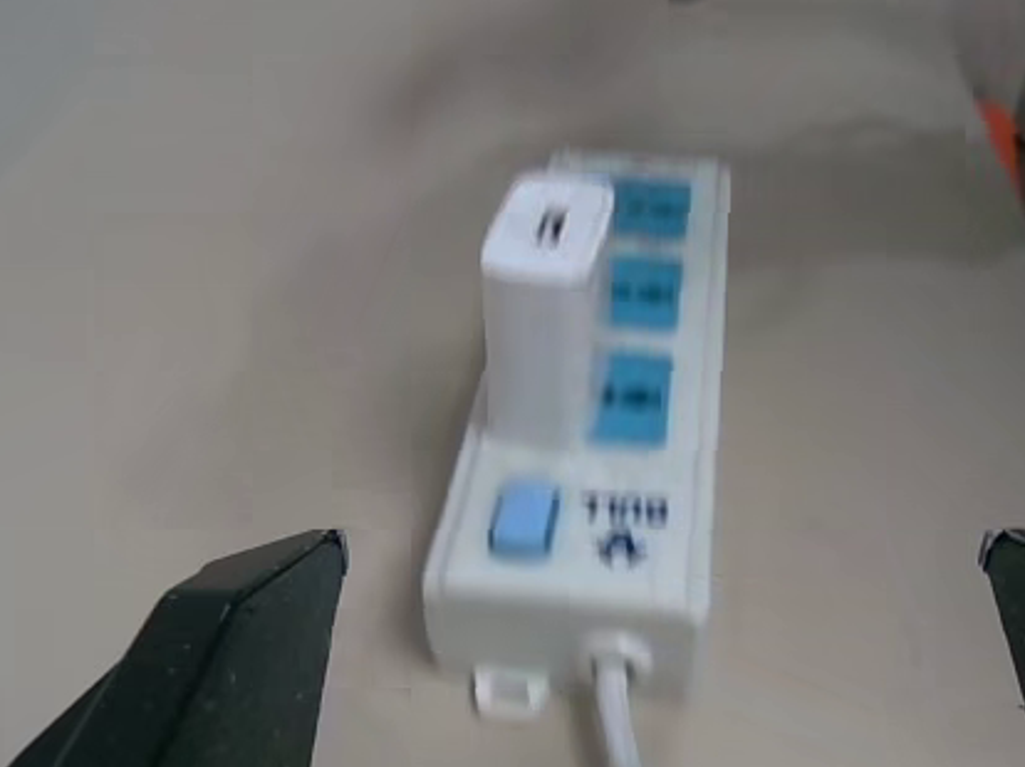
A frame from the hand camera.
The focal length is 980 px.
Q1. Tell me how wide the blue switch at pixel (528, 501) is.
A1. 0.012 m

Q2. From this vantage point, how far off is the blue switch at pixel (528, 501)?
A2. 0.199 m

